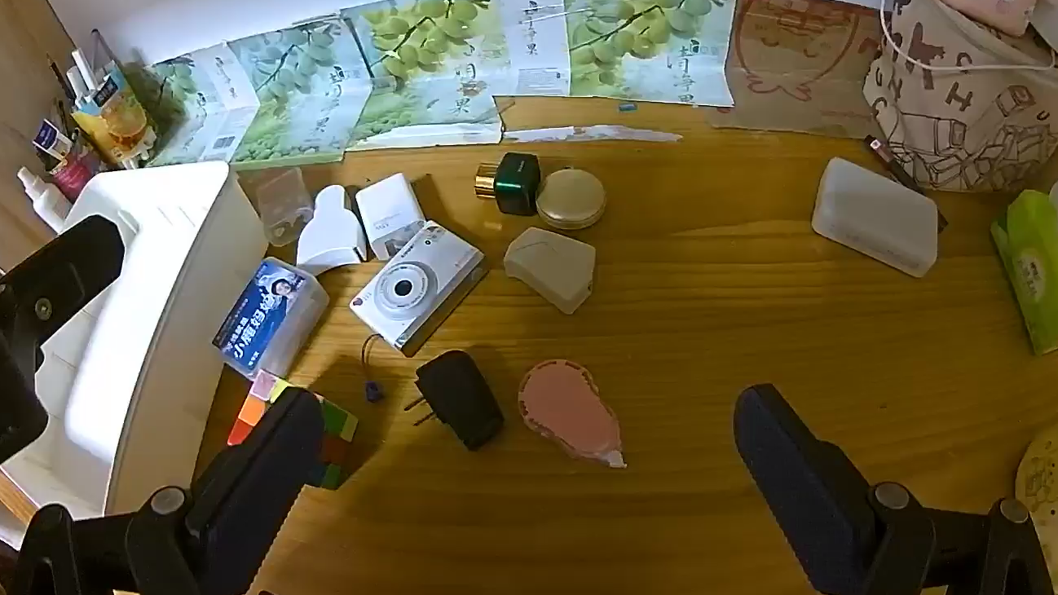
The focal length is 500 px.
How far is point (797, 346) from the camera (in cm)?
29.8
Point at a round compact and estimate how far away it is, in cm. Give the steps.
Location: (573, 197)
Opposite edges: (537, 199), (605, 199)
Span in pixels = 605 - 537 = 68 px
Real span ~ 5.0 cm
Depth = focal length * real span / span in pixels = 500 * 5.0 / 68 = 36.8 cm
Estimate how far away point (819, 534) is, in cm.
6.5
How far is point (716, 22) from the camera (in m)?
0.404
